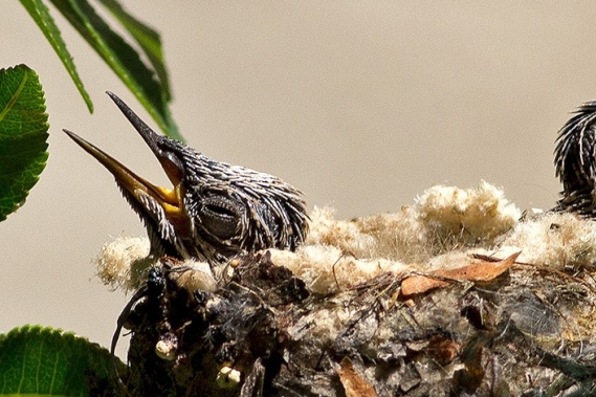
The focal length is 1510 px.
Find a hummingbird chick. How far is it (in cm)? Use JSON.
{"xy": [204, 201], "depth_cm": 12.9}
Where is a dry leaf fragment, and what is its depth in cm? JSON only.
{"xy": [456, 276], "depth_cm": 11.8}
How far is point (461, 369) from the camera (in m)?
0.113
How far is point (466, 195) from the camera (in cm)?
13.9
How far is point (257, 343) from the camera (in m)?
0.113
